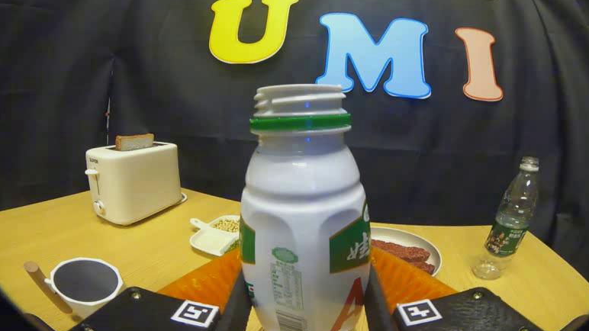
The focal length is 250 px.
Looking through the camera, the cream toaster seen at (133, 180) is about 434mm away.
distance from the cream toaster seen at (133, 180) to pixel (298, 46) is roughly 629mm
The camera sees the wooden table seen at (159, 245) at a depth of 384mm.
